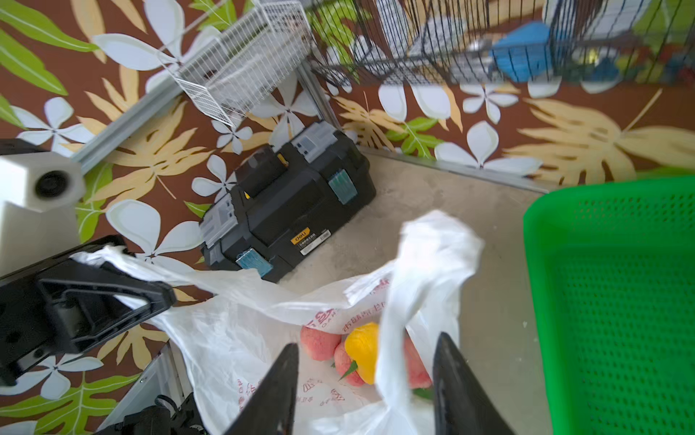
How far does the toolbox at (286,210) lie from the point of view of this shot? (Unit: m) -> 0.522 meters
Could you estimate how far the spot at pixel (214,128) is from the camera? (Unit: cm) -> 60.6 centimeters
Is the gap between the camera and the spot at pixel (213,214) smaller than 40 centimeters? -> no
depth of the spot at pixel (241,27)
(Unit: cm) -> 55.8 centimeters
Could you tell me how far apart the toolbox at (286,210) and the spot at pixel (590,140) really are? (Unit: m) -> 0.544 meters
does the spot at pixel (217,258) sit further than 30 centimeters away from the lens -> yes
